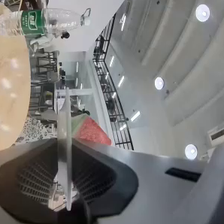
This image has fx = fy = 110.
The direct distance between point (132, 37) and the plate at (63, 150) works out to 24 ft.
When the plate at (63, 150) and point (13, 40) are compared by camera distance, the farther is point (13, 40).
From the lens, point (144, 30) is about 17 ft away.
